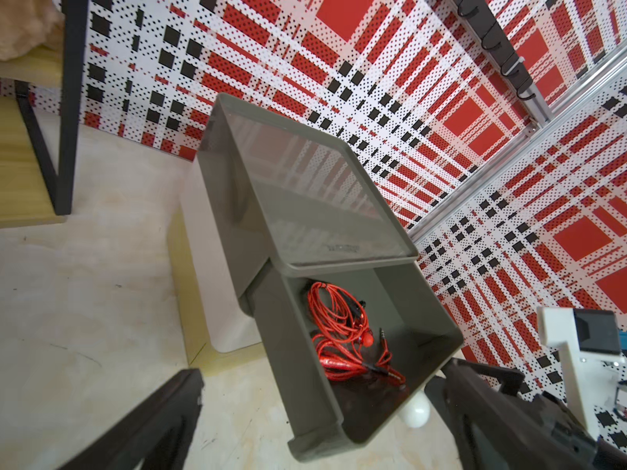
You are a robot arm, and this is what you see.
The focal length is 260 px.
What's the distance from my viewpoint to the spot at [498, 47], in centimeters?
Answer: 40.3 cm
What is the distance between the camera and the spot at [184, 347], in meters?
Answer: 0.316 m
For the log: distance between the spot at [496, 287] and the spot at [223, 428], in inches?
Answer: 27.2 in
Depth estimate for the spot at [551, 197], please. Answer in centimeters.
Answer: 60.8 cm
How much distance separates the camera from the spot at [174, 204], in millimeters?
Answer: 428 mm
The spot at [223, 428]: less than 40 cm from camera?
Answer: yep
